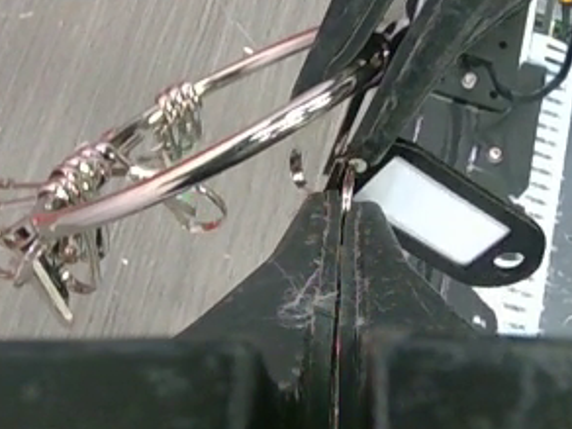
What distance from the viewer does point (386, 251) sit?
0.111 meters

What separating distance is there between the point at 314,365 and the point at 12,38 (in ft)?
1.542

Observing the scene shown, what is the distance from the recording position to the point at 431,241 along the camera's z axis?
157mm

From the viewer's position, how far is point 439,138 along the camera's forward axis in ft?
1.704

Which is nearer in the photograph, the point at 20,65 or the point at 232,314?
the point at 232,314

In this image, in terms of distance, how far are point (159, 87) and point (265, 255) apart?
12.8 cm

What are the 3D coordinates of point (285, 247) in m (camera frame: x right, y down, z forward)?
(0.000, 0.005, 0.113)

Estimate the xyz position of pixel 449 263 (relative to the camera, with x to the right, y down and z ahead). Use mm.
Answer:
(34, 10, 160)

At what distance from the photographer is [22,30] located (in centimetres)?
49.1

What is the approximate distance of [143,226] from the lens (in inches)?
18.90

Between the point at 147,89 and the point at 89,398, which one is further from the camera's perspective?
the point at 147,89

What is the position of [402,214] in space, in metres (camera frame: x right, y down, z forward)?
(0.023, 0.000, 0.151)

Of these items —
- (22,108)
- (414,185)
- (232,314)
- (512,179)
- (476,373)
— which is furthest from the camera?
(512,179)

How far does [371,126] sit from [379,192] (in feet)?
0.071

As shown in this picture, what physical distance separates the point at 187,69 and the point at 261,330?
17.14 inches

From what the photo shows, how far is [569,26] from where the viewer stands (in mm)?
551

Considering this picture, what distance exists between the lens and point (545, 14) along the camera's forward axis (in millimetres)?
549

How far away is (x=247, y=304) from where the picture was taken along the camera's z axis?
9.2cm

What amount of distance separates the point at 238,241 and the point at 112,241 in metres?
0.075

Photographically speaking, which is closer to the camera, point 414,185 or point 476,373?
point 476,373

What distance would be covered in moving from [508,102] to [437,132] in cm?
5.7

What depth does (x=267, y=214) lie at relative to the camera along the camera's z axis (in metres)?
0.493

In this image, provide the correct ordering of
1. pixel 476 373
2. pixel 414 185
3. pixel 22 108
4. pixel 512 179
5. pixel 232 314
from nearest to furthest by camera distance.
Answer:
pixel 476 373, pixel 232 314, pixel 414 185, pixel 22 108, pixel 512 179
